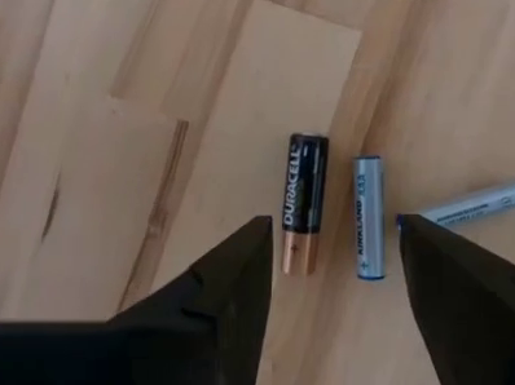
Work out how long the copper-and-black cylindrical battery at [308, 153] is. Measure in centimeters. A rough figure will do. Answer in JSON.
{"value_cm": 5}
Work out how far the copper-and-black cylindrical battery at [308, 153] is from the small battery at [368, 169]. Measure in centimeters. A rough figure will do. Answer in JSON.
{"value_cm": 2}
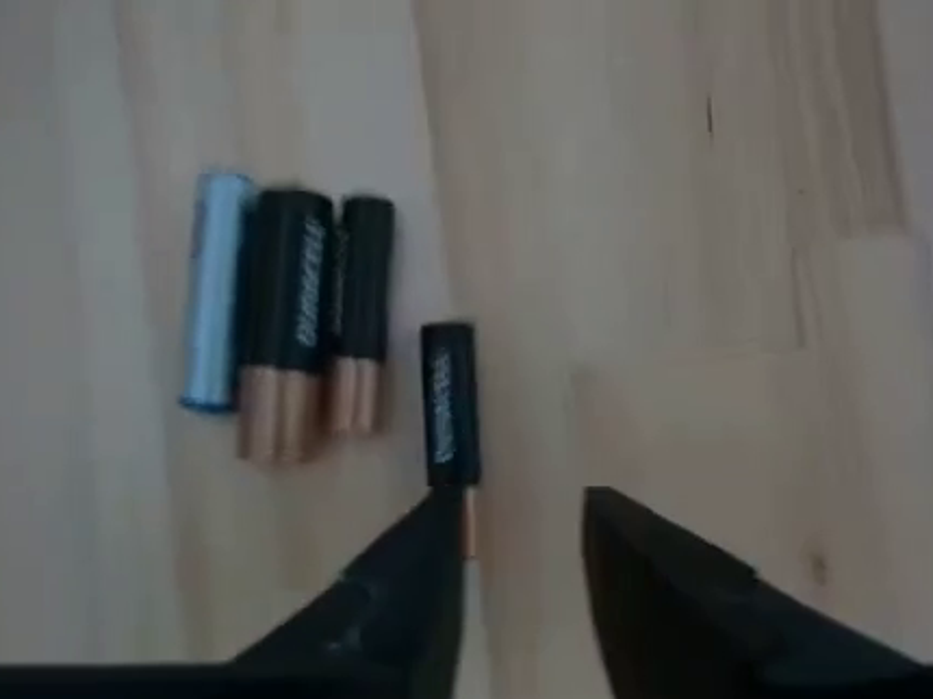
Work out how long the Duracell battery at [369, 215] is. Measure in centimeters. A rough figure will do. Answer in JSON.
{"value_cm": 4}
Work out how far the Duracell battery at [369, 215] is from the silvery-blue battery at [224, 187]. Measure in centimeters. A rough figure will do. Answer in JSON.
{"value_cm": 3}
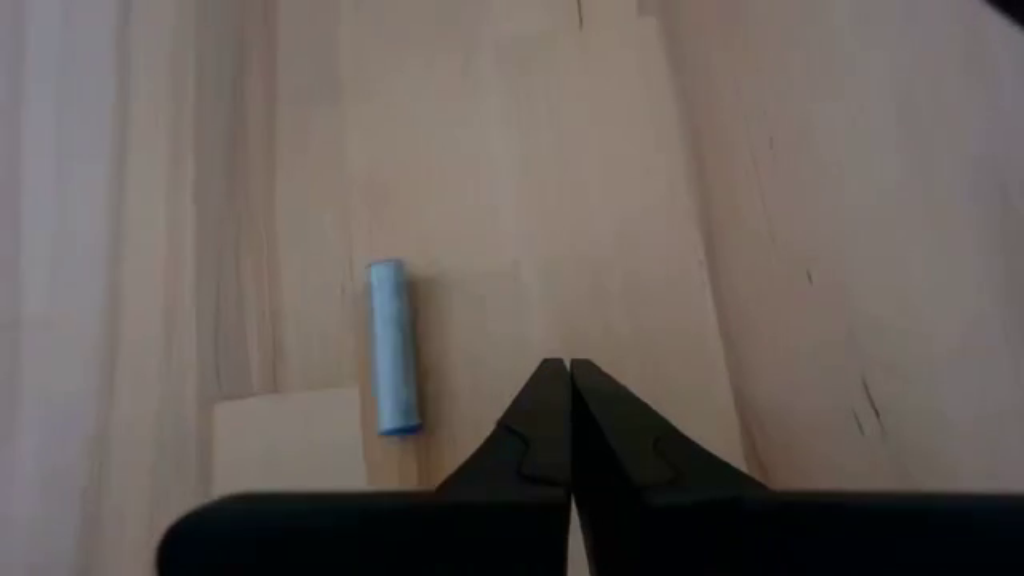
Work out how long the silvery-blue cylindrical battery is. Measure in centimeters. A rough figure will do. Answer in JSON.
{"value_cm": 4}
